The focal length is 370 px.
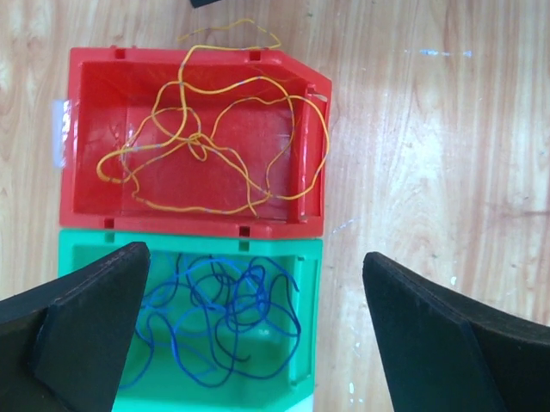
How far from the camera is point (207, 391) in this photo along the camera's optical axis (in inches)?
9.96

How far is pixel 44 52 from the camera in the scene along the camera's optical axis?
31.3 cm

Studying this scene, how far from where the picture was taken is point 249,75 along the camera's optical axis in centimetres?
25.5

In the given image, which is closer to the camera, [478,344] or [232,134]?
[478,344]

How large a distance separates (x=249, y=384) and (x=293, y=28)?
28.6 cm

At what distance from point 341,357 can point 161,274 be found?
0.169m

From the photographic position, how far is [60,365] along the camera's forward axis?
83 millimetres

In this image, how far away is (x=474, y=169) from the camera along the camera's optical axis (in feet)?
1.038

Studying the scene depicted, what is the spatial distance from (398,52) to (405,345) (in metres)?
0.275

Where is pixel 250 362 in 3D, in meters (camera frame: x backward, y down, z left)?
(-0.302, 0.128, 0.020)

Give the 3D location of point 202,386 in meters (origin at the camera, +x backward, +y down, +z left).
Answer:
(-0.259, 0.128, 0.052)

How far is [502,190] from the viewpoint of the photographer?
0.317 meters

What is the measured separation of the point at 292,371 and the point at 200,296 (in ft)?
0.315

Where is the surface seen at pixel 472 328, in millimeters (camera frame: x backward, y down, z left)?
(-77, 25, -40)

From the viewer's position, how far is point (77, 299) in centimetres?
9.1

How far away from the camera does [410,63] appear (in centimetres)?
31.5

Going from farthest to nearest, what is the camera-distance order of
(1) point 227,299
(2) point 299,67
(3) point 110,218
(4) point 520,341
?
(1) point 227,299 → (2) point 299,67 → (3) point 110,218 → (4) point 520,341

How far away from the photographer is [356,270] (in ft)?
1.040

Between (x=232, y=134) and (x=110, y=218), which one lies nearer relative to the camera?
(x=110, y=218)

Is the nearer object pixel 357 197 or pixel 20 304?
pixel 20 304

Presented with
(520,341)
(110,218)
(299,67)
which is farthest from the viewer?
(299,67)

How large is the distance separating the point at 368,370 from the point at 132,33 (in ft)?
1.157

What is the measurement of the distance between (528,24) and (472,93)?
0.072m
